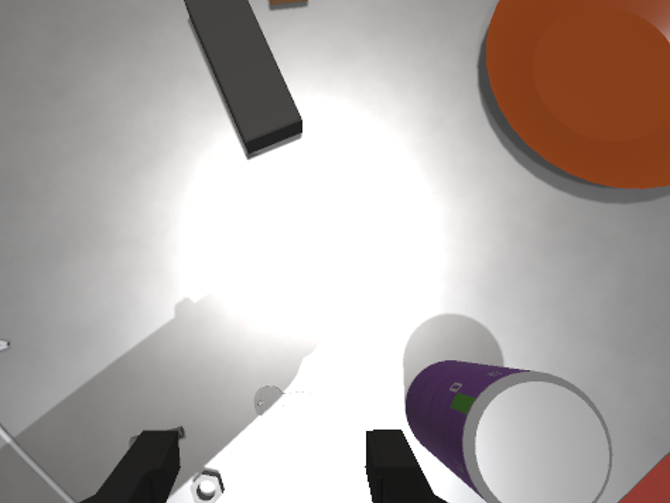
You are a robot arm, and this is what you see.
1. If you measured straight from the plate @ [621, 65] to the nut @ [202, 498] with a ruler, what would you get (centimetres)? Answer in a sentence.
Measured in 3D, the distance from the plate @ [621, 65] to the nut @ [202, 498] is 44.7 cm.
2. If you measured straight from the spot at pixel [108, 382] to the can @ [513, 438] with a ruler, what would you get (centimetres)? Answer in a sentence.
Measured in 3D, the distance from the spot at pixel [108, 382] to the can @ [513, 438] is 26.2 cm.
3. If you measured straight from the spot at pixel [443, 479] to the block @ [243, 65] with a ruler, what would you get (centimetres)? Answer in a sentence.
Measured in 3D, the distance from the spot at pixel [443, 479] to the block @ [243, 65] is 32.8 cm.
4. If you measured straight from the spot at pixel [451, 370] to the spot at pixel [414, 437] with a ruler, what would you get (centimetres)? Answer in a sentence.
Measured in 3D, the distance from the spot at pixel [451, 370] to the spot at pixel [414, 437] is 7.4 cm.
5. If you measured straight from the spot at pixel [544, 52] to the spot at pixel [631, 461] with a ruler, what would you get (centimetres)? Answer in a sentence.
Measured in 3D, the distance from the spot at pixel [544, 52] to the spot at pixel [631, 461] is 30.7 cm.
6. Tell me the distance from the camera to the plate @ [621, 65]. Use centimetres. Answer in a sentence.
The distance between the lens and the plate @ [621, 65] is 38.0 cm.
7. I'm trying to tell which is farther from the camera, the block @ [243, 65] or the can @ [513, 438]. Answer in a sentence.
Out of the block @ [243, 65] and the can @ [513, 438], the one further from the camera is the block.
